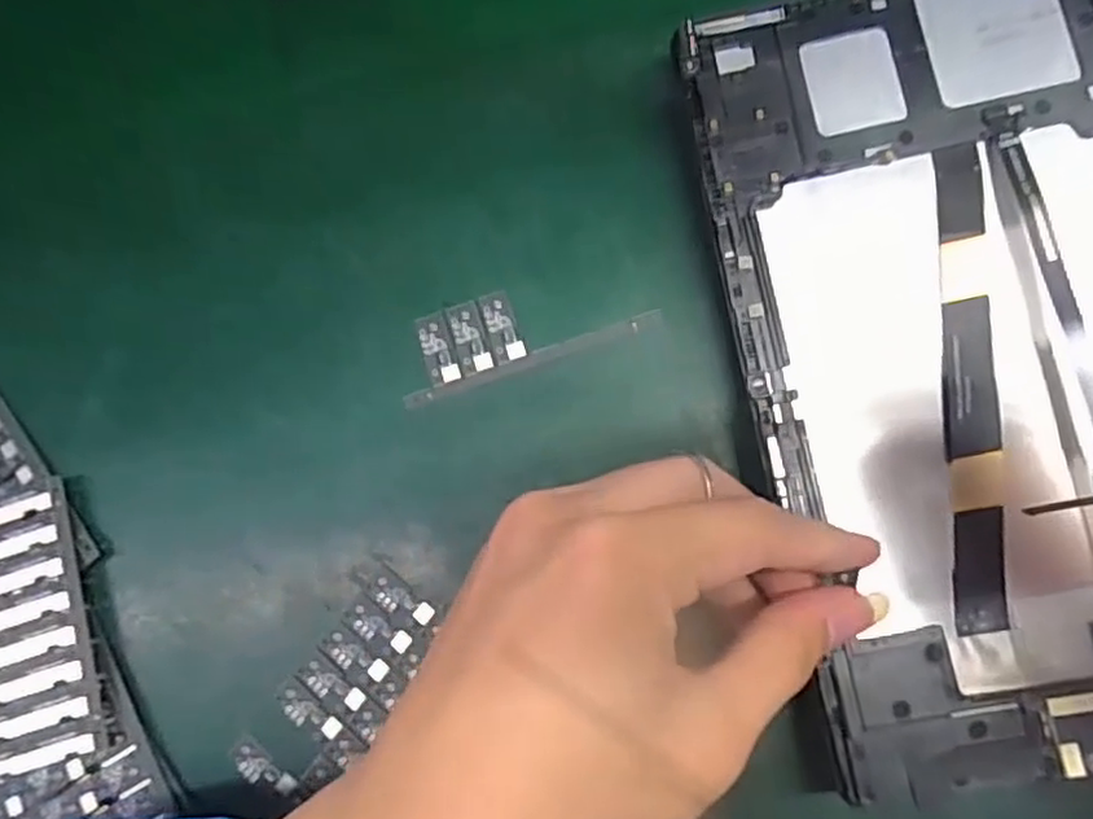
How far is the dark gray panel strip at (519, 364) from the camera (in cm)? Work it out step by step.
Endpoints: (404, 403), (662, 316)
Real size ≈ 9.5 cm
Apparent size = sqrt((662 - 404)^2 + (403 - 316)^2) = 272 px
Focal length ≈ 780 px
Distance from the camera = focal length * real size / apparent size = 780 * 9.5 / 272 = 27.2 cm
